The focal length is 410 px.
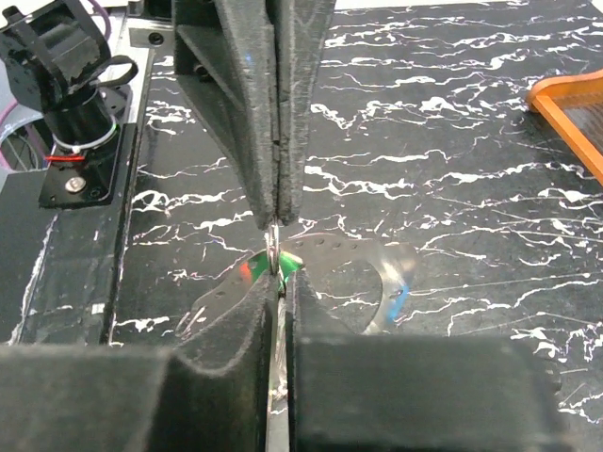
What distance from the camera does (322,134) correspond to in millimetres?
468

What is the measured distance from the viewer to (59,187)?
1.352 ft

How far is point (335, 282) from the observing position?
1.156ft

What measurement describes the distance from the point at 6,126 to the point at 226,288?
0.355 m

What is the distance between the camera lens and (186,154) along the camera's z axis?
1.470 feet

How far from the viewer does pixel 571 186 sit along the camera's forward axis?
1.381 ft

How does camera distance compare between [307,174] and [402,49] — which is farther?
[402,49]

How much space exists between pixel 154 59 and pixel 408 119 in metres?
0.352

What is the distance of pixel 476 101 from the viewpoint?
0.506 m

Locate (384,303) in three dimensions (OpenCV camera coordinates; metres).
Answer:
(0.069, 0.064, 0.338)

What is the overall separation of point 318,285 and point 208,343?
0.900 feet

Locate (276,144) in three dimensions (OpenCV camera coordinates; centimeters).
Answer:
(-0.8, -2.5, 12.6)

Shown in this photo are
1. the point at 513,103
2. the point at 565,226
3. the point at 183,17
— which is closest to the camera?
the point at 183,17

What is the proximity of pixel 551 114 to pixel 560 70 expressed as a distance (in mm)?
146

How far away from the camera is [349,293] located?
34.6 cm

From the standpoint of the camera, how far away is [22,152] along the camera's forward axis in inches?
17.74

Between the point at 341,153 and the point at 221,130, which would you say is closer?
the point at 221,130
